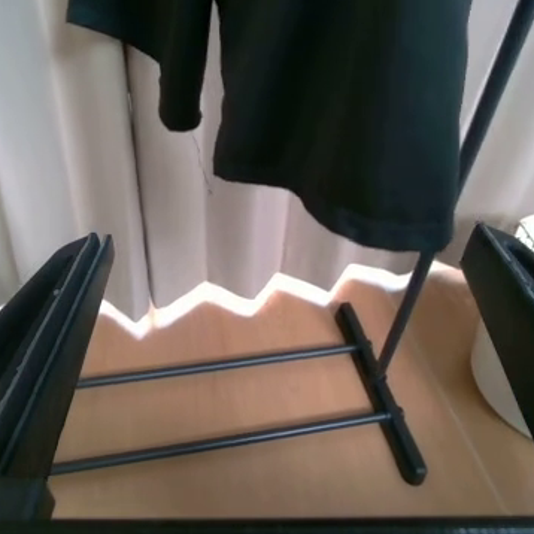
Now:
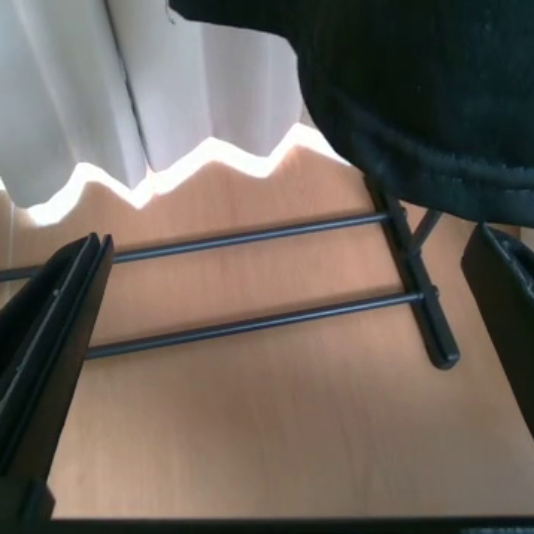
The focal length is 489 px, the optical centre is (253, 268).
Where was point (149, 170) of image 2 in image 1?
[152, 307]
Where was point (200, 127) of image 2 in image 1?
[198, 271]
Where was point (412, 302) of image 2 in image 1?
[381, 421]
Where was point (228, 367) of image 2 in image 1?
[217, 480]
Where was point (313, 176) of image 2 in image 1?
[293, 316]
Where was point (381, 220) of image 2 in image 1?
[350, 351]
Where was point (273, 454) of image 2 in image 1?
out of view
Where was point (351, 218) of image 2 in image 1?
[325, 349]
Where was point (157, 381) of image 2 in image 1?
[149, 492]
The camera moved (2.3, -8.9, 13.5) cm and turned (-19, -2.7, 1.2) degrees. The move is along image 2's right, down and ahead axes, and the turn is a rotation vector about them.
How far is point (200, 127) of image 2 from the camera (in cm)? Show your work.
Same point in image 1: (198, 271)
Lens distortion: small
Without the rotation = (198, 271) rotated by (19, 2.7, -1.2) degrees = (217, 104)
Shift in y = 104 − 127 = -23 px
Pixels from centre = 104 − 268 = -164 px
Depth = (focal length × move down − pixels from centre × move ahead) / shift = (489 × (-8.9) − (-164) × 13.5) / (-23) = (-4352.1 − (-2214)) / (-23) = -2138.1 / (-23) = 93.0 cm
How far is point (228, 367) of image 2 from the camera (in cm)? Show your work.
Same point in image 1: (217, 480)
Lens distortion: small
Without the rotation = (217, 480) rotated by (19, 2.7, -1.2) degrees = (245, 306)
Shift in y = 306 − 367 = -61 px
Pixels from centre = 306 − 268 = 38 px
Depth = (focal length × move down − pixels from centre × move ahead) / shift = (489 × (-8.9) − 38 × 13.5) / (-61) = (-4352.1 − 513) / (-61) = -4865.1 / (-61) = 79.8 cm
